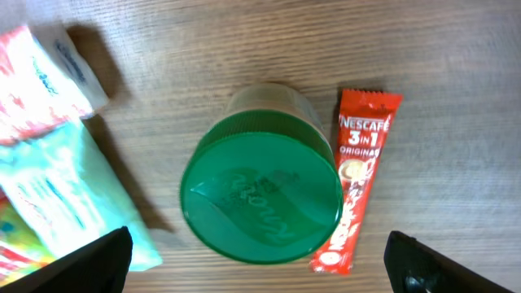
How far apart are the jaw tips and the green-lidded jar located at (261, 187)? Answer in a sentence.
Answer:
The straight-line distance between the gripper tips and the green-lidded jar located at (261, 187) is 0.020 metres.
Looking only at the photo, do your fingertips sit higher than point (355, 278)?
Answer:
Yes.
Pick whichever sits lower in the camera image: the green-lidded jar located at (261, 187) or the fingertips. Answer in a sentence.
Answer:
The fingertips are lower in the camera image.
